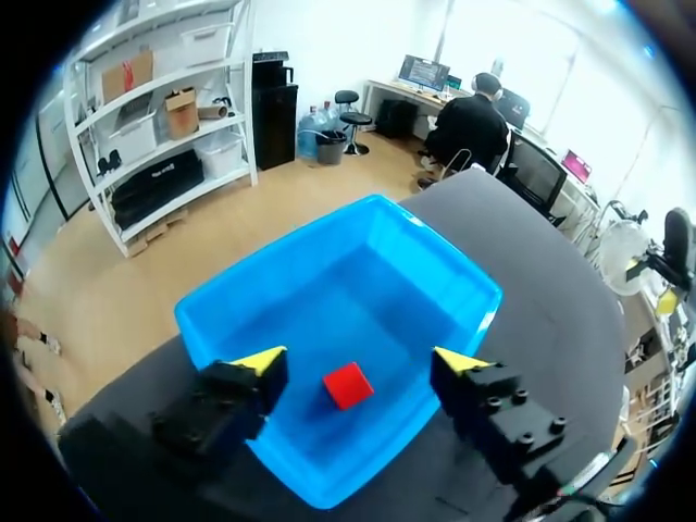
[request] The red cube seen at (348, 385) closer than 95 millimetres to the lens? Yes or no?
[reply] No.
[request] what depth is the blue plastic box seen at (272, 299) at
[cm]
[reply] Looks like 20.2 centimetres.
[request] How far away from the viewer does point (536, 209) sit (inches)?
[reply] Around 42.3 inches.
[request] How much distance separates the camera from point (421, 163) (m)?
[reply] Approximately 2.150 metres.
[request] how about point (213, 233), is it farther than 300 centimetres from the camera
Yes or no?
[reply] No.
